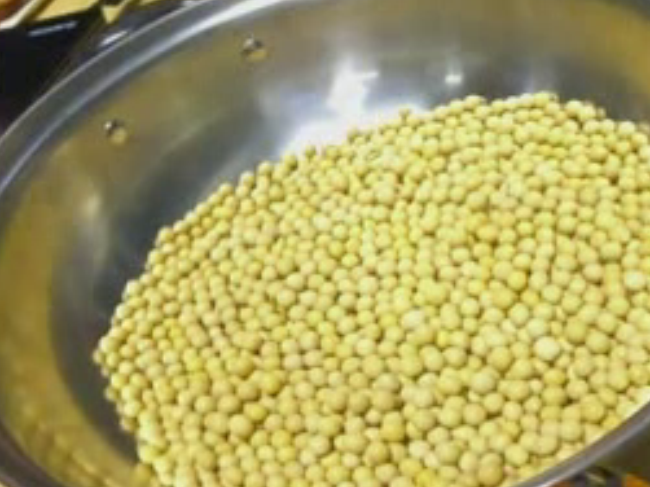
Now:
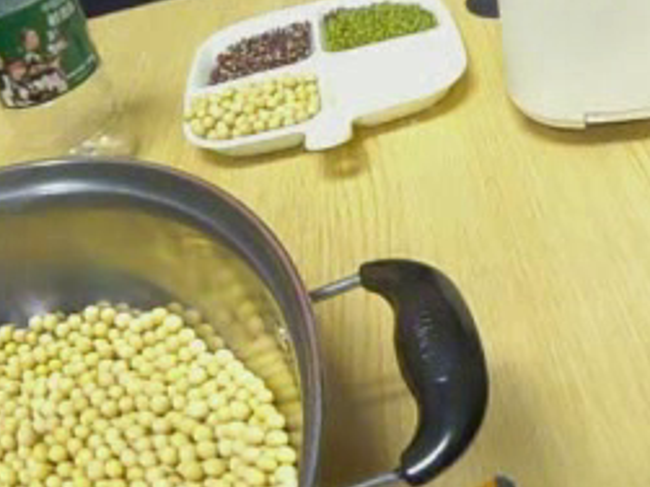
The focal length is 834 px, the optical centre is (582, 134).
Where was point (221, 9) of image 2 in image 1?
out of view
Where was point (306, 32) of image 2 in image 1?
out of view
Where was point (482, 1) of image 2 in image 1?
out of view
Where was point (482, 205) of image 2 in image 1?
out of view
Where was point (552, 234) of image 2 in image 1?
out of view
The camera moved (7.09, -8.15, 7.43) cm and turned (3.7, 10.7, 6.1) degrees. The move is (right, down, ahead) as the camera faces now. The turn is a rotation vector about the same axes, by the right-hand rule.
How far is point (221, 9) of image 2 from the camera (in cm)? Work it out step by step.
Match in image 1: out of view, so can't triangulate
Depth: about 55.3 cm
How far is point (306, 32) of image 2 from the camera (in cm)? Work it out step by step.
Match in image 1: out of view, so can't triangulate
Depth: about 47.7 cm
